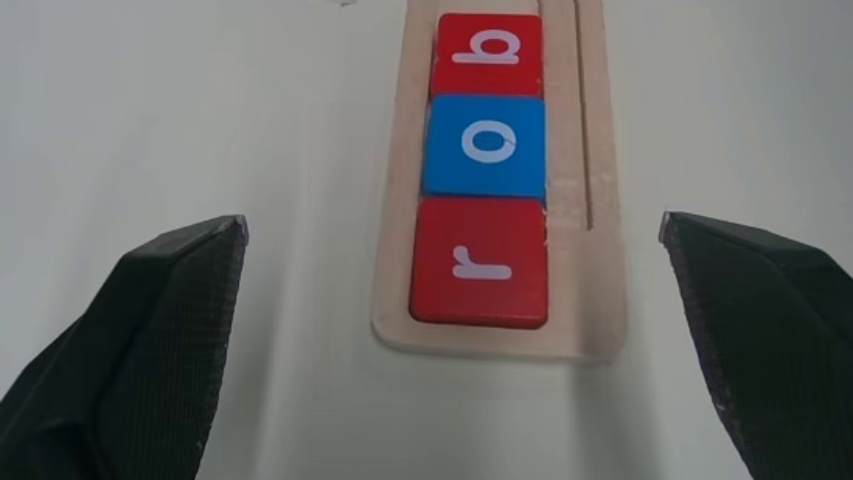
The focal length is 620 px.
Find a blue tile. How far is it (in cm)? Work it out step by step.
Pixel: (485, 149)
Edge pixels: (426, 143), (544, 147)
Apparent size = √((544 − 426)² + (147 − 143)²) = 118 px
True size ≈ 3.1 cm
Distance from the camera = focal length × true size / apparent size = 620 × 3.1 / 118 = 16.3 cm
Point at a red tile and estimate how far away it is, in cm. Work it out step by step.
Pixel: (477, 246)
Edge pixels: (414, 264), (546, 264)
Apparent size = 546 − 414 = 132 px
True size ≈ 3.1 cm
Distance from the camera = focal length × true size / apparent size = 620 × 3.1 / 132 = 14.6 cm
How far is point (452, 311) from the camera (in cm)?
14.0
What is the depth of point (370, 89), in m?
0.186
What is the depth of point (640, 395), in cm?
13.6
